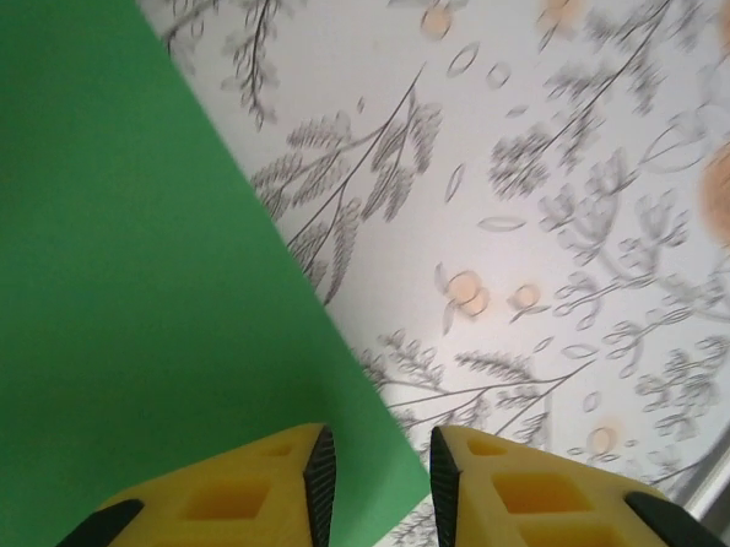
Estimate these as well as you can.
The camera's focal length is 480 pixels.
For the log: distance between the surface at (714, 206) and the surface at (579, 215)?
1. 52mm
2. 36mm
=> 1. 52mm
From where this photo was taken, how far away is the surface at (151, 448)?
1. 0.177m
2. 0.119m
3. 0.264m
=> 2. 0.119m
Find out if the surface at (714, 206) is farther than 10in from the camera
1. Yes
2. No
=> 2. No
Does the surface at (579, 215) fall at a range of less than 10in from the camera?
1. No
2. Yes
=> 2. Yes
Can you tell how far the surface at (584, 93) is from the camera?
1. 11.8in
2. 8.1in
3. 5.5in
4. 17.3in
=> 3. 5.5in
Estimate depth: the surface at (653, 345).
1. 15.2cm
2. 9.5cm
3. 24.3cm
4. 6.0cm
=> 1. 15.2cm
